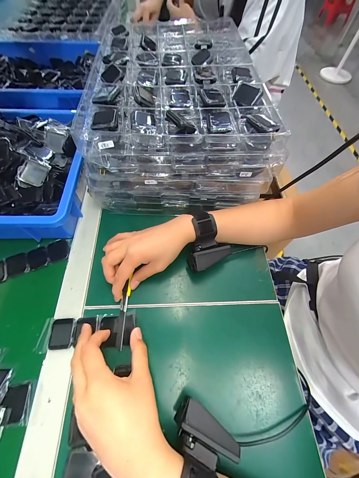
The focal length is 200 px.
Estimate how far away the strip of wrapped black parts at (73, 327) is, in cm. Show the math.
Edges: (50, 330), (134, 327)
Physical size ~ 11.9 cm
Size in the image = sqrt((134 - 50)**2 + (330 - 327)**2) = 84 px
Depth = focal length * physical size / size in the image = 200 * 11.9 / 84 = 28.3 cm
